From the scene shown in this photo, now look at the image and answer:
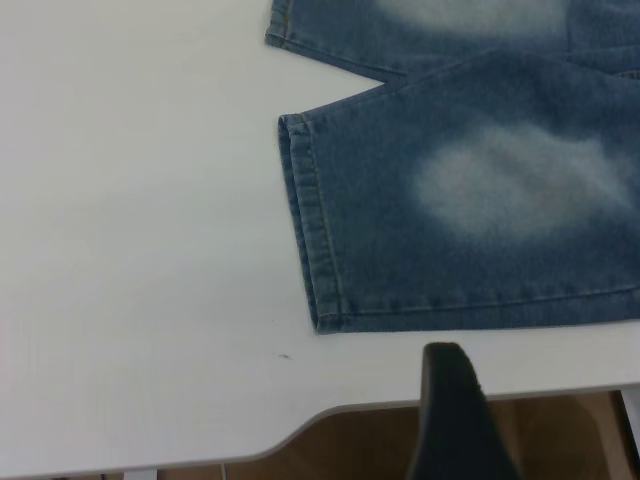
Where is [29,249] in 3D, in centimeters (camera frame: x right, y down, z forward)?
(-19.0, 0.1, 39.6)

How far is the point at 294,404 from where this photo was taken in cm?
36.9

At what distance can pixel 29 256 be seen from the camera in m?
0.394

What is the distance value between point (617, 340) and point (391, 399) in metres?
0.154

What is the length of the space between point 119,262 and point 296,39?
20.6 cm

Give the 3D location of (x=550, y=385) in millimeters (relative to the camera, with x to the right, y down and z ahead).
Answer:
(138, 85, 380)

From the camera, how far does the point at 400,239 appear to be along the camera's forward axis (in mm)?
416

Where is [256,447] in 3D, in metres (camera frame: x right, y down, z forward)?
(-0.041, 0.116, 0.356)

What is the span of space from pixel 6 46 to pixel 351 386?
13.29 inches

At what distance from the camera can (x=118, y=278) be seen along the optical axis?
1.301 ft

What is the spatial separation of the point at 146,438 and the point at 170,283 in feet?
0.316

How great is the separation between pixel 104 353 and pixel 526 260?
0.919 feet

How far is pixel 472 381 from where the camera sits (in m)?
0.109

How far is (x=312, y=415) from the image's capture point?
14.45 inches

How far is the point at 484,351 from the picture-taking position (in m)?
0.391

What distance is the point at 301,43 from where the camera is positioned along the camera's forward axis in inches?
17.88

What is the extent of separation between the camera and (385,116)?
1.452ft

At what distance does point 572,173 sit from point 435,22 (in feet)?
0.493
